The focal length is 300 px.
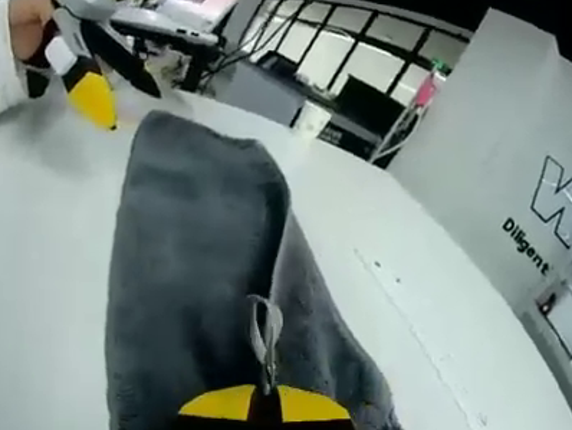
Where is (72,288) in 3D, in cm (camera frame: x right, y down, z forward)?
(-11.6, 3.8, 13.3)

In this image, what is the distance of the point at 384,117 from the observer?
123.23 inches

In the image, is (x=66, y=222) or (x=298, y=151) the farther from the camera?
(x=298, y=151)

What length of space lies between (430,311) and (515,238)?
2.25 meters

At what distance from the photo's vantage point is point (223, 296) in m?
0.18

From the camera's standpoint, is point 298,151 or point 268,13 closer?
point 298,151

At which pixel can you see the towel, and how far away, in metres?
(194, 249), 0.200 metres

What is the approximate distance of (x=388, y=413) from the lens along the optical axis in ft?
0.50

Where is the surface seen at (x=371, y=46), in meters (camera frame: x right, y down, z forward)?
(1.246, -2.389, 3.727)

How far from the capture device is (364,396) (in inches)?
6.21

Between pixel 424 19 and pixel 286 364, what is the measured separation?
4231 mm

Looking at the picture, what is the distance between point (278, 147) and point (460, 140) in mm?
2349

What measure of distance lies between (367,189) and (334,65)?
13.908ft

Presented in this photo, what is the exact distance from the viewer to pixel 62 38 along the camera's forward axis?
16.1 centimetres

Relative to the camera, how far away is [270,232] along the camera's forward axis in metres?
0.26

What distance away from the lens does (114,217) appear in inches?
7.69

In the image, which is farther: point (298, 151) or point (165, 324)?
point (298, 151)

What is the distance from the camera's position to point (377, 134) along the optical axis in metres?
2.66
